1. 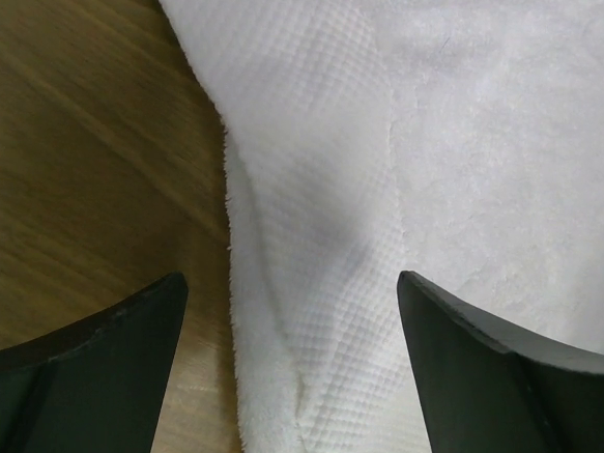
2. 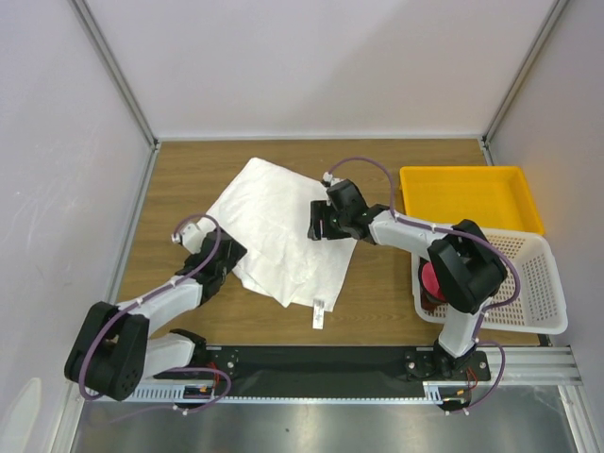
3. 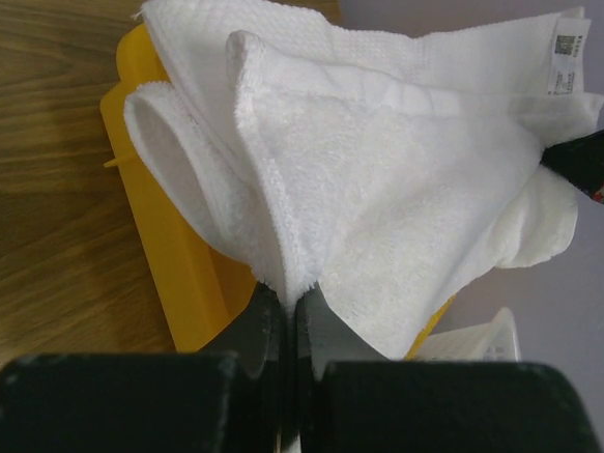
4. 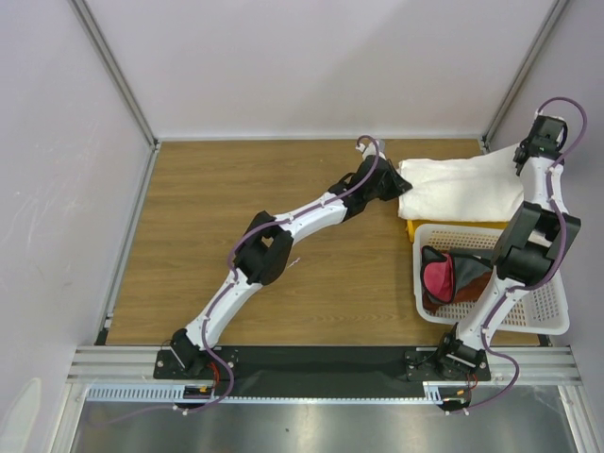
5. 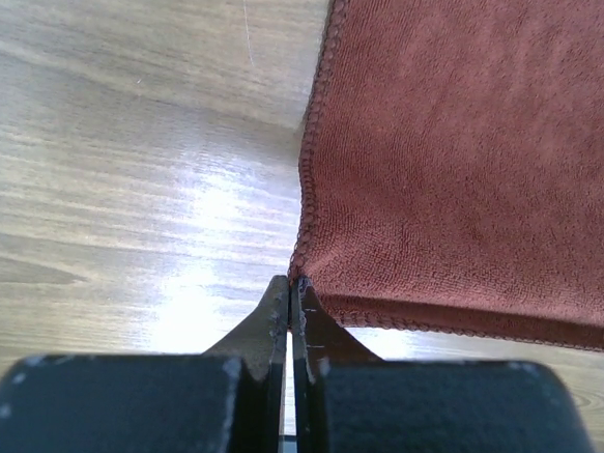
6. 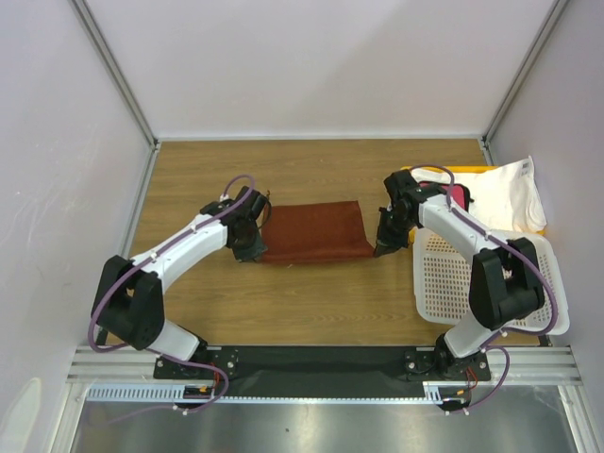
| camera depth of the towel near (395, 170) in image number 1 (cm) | 19.2 |
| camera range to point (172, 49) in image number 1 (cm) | 14.6 |
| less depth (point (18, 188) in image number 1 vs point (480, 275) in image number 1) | point (18, 188) in image number 1 |
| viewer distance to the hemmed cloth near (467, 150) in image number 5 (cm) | 18.6 |
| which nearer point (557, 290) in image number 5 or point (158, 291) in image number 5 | point (557, 290) in image number 5 |
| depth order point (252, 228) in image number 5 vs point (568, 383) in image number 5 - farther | point (568, 383) in image number 5 |
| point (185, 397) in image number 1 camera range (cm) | 15.6 |
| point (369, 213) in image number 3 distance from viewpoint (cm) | 16.8 |
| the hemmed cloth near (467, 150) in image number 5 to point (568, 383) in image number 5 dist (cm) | 26.0 |
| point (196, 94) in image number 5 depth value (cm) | 17.5 |
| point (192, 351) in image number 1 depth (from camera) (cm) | 15.6 |
